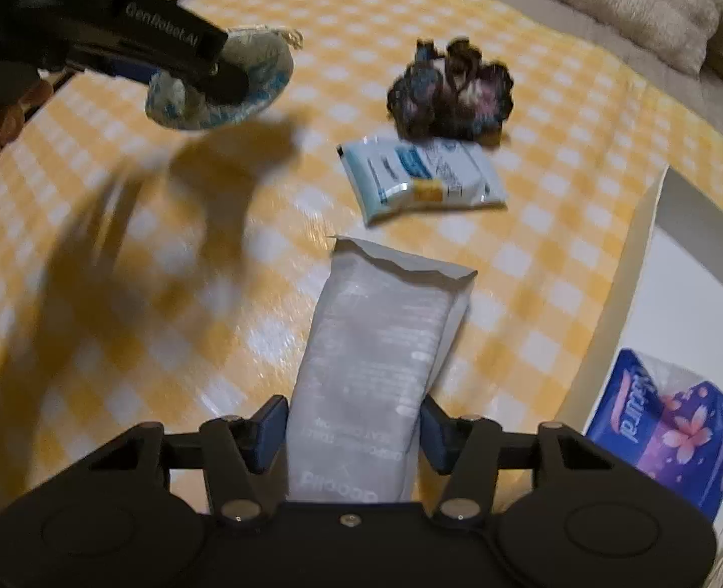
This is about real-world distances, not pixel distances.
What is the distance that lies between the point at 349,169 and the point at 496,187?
95mm

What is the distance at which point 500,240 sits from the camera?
21.3 centimetres

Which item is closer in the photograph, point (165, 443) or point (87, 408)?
point (165, 443)

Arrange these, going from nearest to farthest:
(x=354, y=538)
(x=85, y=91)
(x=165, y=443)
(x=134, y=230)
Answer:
(x=354, y=538), (x=165, y=443), (x=134, y=230), (x=85, y=91)

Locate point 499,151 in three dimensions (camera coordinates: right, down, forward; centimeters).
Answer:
(10.0, -10.4, 24.6)

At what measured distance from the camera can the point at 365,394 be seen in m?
0.127

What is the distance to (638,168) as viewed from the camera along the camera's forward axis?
242 mm

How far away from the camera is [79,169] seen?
229 mm

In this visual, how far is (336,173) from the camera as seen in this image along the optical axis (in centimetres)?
23.4

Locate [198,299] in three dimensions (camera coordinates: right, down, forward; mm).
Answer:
(-90, 3, 194)

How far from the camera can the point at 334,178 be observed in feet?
0.761

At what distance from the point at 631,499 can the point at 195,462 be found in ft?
0.329

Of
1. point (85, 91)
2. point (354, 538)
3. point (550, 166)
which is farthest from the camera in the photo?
point (85, 91)

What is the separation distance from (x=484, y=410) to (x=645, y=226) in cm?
15.0

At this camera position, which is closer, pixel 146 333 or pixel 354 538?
pixel 354 538

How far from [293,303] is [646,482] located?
174mm

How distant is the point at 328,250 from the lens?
0.685ft

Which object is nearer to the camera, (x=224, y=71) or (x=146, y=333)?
(x=224, y=71)

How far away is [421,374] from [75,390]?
199 mm

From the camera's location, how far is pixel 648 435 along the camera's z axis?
4.90 inches

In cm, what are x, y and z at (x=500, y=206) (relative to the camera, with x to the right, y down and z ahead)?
(8.9, -5.6, 22.4)

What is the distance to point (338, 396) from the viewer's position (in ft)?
0.423

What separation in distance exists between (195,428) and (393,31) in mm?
380
